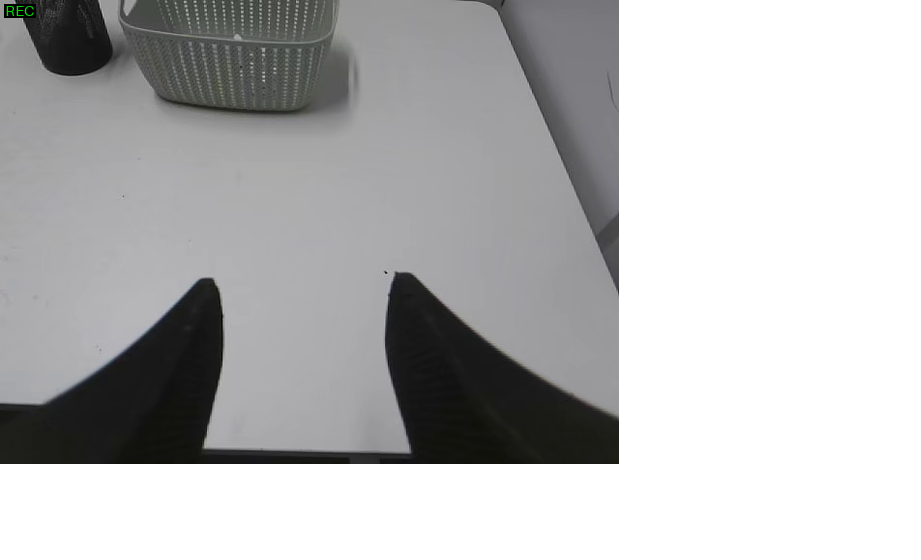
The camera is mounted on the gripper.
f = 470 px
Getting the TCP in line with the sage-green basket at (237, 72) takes 6 cm to the left and 1 cm up.
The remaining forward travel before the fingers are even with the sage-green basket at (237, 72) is 36 cm.
